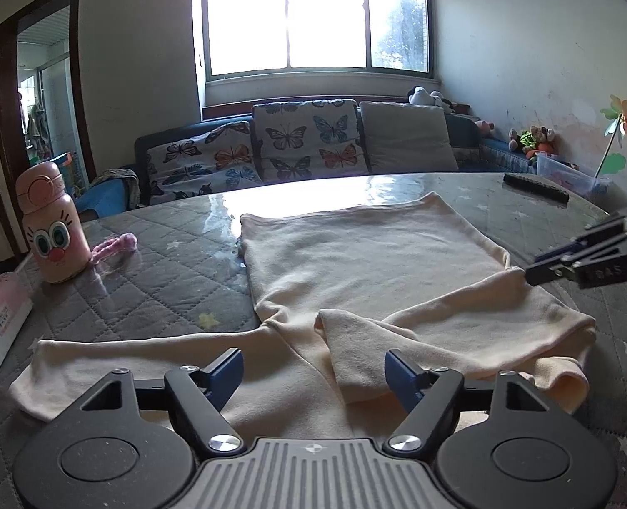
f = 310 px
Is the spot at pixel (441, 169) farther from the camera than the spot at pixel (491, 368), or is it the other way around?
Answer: The spot at pixel (441, 169).
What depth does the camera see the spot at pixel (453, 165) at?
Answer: 1.81 meters.
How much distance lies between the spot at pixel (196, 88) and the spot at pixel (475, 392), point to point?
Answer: 2.04 meters.
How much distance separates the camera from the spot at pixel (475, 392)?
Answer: 0.08 meters.
